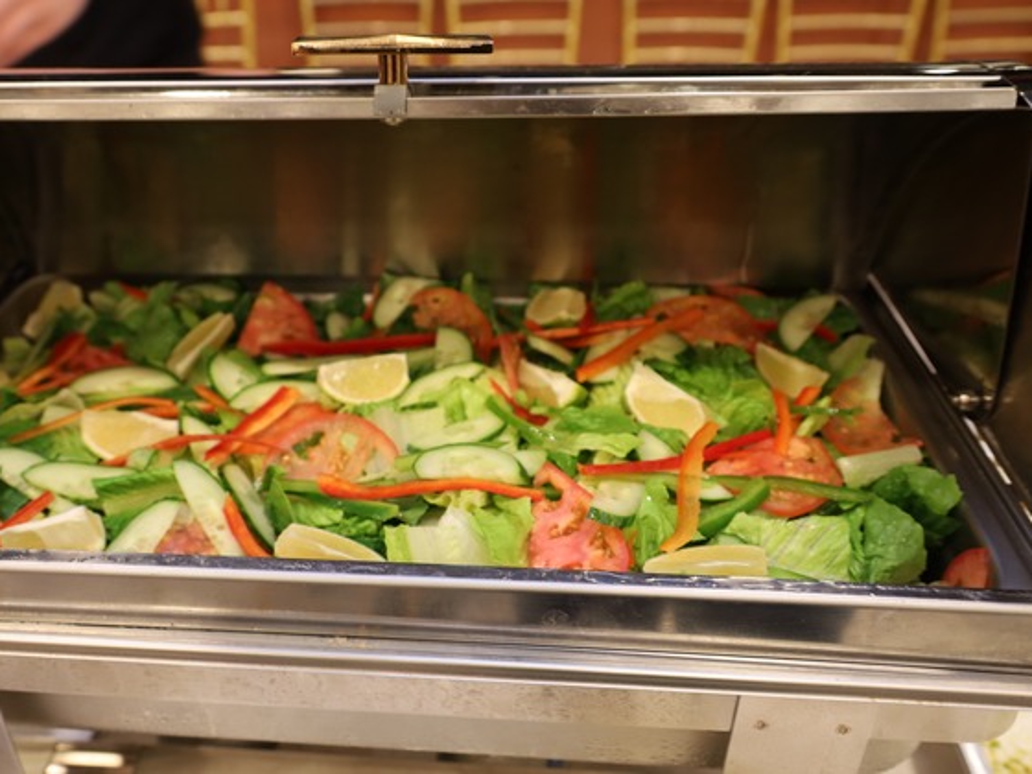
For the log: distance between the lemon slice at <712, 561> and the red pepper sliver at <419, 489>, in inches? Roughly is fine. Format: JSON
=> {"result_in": 5}
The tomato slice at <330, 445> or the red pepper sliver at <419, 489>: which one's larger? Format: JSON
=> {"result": "red pepper sliver"}
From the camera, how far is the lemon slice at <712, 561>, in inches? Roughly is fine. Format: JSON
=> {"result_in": 21}
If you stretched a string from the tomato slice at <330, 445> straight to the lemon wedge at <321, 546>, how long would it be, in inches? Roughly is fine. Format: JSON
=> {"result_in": 3}
